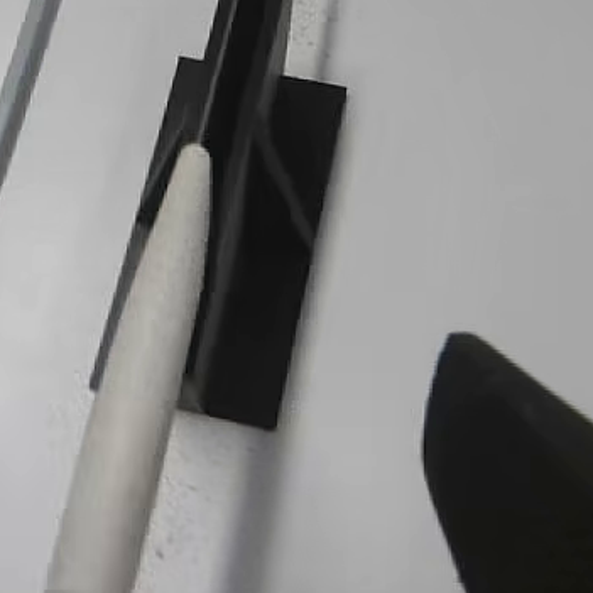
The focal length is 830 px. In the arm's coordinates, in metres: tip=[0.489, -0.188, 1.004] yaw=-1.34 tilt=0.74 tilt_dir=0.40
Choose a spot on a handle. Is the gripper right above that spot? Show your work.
Handle: pixel (134, 450)
Spot straight below the gripper: (277, 461)
Offset right in the image ≈ -0.026 m
Offset up in the image ≈ -0.002 m
Image right, in the arm's axes = (cos(yaw), sin(yaw)) = (cos(-1.34), sin(-1.34)) = (0.229, -0.973)
Image up, in the arm's axes = (-sin(yaw), cos(yaw)) = (0.973, 0.229)
Move = offset right × image right + offset up × image up = -0.026 × (0.229, -0.973) + (-0.002) × (0.973, 0.229) = (-0.008, 0.025) m
Target = tip + move = (0.489, -0.188) + (-0.008, 0.025) = (0.481, -0.163) m
Length of the move = √((-0.008)² + 0.025²) = 0.026 m
Lined up (within 0.02 m)? 0.026 ≥ 0.02, so no
